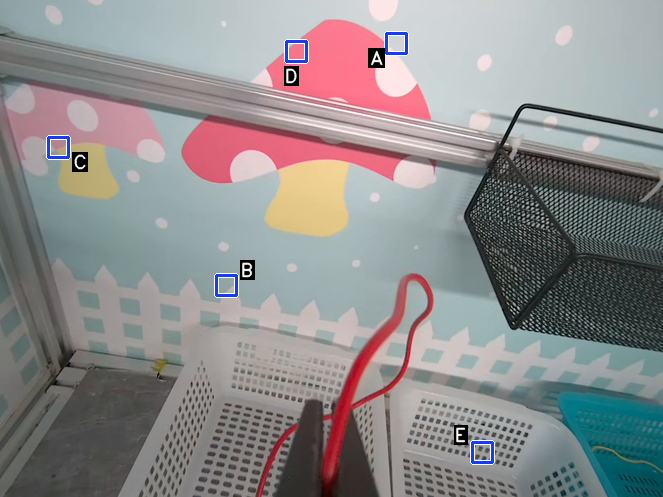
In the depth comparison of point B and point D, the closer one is point D.
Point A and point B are 36 cm apart.
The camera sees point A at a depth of 33 cm.
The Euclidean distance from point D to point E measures 57 cm.
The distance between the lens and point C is 37 cm.
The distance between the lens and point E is 52 cm.
